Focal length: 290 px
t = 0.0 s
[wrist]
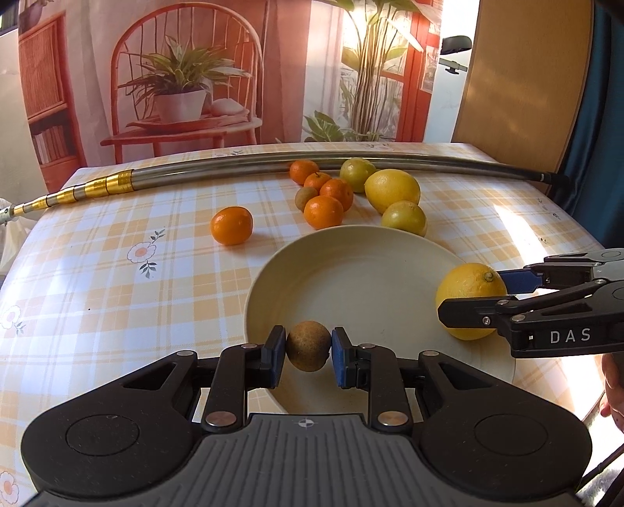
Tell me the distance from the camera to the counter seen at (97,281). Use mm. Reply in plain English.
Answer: Seen from the camera, the counter seen at (97,281) lies at a depth of 220mm.
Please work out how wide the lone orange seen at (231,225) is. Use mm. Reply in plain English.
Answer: Edge to edge, the lone orange seen at (231,225) spans 40mm.
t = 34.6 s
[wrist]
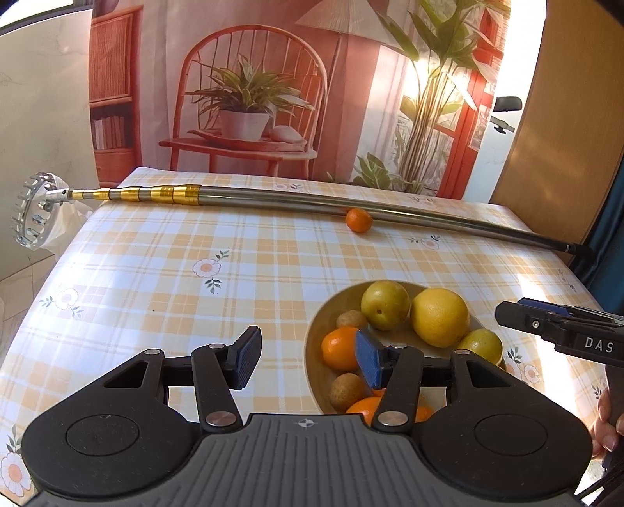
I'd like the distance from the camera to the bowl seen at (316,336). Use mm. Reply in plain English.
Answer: From where the picture was taken, the bowl seen at (316,336) is about 227mm away.
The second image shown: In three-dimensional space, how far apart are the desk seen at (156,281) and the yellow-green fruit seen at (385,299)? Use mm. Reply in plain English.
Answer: The actual distance between the desk seen at (156,281) and the yellow-green fruit seen at (385,299) is close to 229mm.
